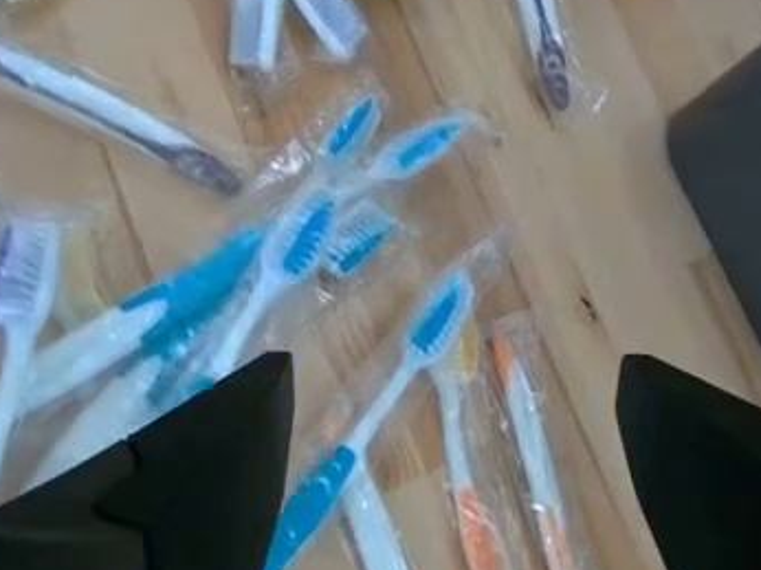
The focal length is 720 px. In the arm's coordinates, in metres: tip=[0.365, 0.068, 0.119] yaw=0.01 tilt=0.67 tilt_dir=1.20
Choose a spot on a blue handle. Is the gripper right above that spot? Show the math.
Blue handle: at (313, 500)
Going straight down, the gripper lands at: (306, 416)
Gap right in the picture ≈ 0.000 m
Gap up in the picture ≈ -0.025 m
Picture right, in the arm's axes = (cos(yaw), sin(yaw)) = (cos(0.01), sin(0.01)) = (1.000, 0.010)
Picture up, in the arm's axes = (-sin(yaw), cos(yaw)) = (-0.010, 1.000)
Move = gap right × picture right + gap up × picture up = 0.000 × (1.000, 0.010) + (-0.025) × (-0.010, 1.000) = (0.000, -0.025) m
Target = tip + move = (0.365, 0.068) + (0.000, -0.025) = (0.365, 0.043) m
Distance to move = √(0.000² + (-0.025)²) = 0.025 m
Lined up (within 0.02 m)? 0.025 ≥ 0.02, so no
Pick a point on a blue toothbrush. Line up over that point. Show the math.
Blue toothbrush: at (436, 326)
Going straight down, the gripper lands at: (306, 416)
Gap right in the picture ≈ 0.036 m
Gap up in the picture ≈ 0.027 m
Picture right, in the arm's axes = (cos(yaw), sin(yaw)) = (cos(0.01), sin(0.01)) = (1.000, 0.010)
Picture up, in the arm's axes = (-sin(yaw), cos(yaw)) = (-0.010, 1.000)
Move = gap right × picture right + gap up × picture up = 0.036 × (1.000, 0.010) + 0.027 × (-0.010, 1.000) = (0.036, 0.027) m
Target = tip + move = (0.365, 0.068) + (0.036, 0.027) = (0.401, 0.095) m
Distance to move = √(0.036² + 0.027²) = 0.045 m
Lined up before moving (within 0.02 m)? 0.045 ≥ 0.02, so no
